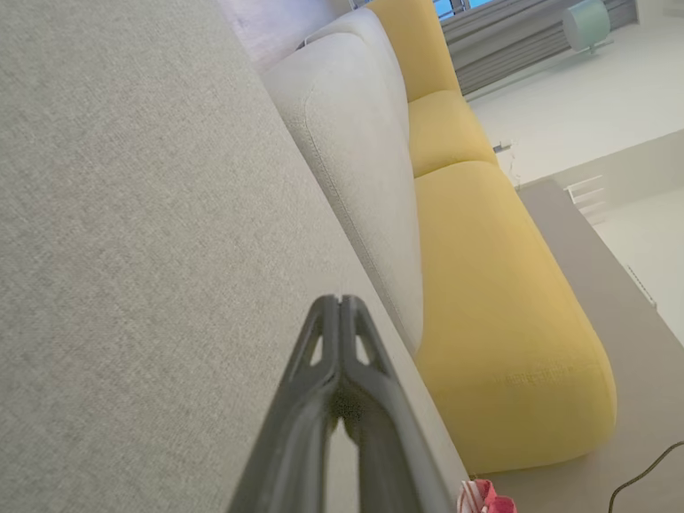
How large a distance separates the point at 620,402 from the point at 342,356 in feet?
3.590

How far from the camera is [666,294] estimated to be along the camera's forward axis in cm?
139.8

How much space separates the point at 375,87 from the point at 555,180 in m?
0.983

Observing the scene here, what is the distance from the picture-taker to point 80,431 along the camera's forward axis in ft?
0.482

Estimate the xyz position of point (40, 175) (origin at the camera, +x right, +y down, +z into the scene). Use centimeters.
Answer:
(-11.4, -3.1, 15.7)

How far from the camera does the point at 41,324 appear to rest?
0.144 m

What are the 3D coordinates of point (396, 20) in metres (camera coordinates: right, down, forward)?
(0.283, -1.237, 2.207)

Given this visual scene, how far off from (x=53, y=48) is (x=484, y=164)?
4.733 feet

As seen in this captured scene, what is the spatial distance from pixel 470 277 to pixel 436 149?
2.689 feet

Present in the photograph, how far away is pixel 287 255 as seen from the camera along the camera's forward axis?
0.313 meters

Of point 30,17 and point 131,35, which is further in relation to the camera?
point 131,35

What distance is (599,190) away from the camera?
5.774ft

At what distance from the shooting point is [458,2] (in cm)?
283.2

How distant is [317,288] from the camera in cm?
33.4

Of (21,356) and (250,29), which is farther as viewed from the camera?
(250,29)

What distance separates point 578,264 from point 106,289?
141.1 centimetres

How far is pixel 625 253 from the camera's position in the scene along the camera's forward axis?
5.256ft

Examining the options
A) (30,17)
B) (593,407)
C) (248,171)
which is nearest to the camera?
(30,17)

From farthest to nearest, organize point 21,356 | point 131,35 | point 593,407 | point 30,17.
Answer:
point 593,407
point 131,35
point 30,17
point 21,356

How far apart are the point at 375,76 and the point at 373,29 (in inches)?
24.49

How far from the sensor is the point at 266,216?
11.97 inches

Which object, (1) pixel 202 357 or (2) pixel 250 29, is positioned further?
(2) pixel 250 29

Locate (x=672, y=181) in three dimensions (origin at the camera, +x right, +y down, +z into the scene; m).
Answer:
(1.339, -0.304, 1.728)
